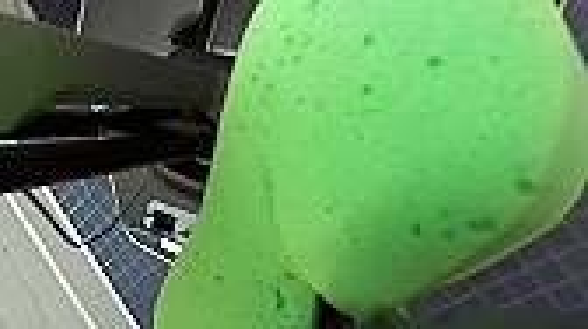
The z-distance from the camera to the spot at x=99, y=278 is 95.9 cm.
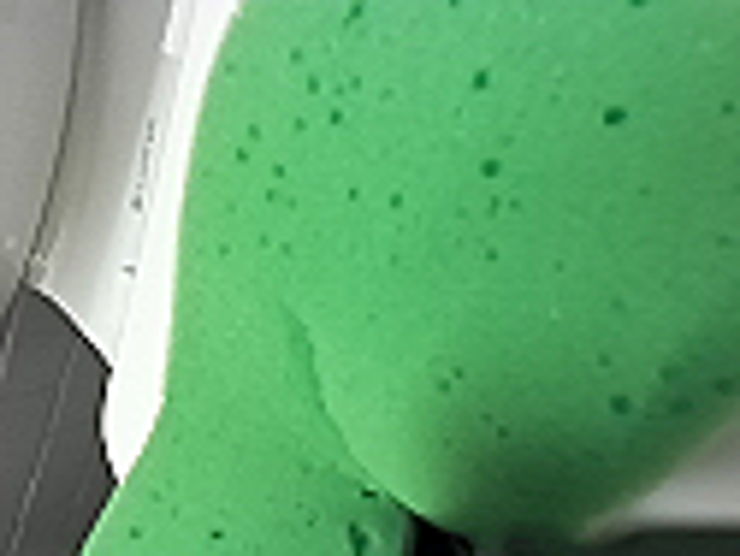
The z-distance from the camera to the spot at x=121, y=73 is 27.9 cm.
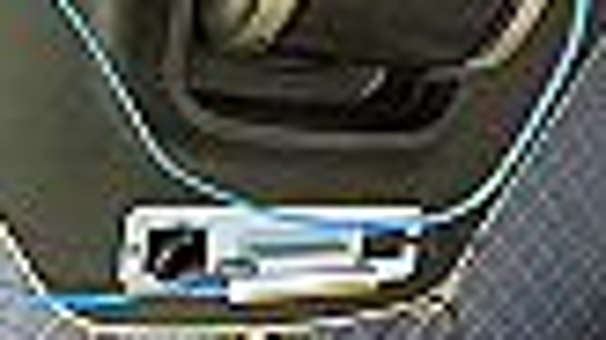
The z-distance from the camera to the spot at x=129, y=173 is 36.4 cm.
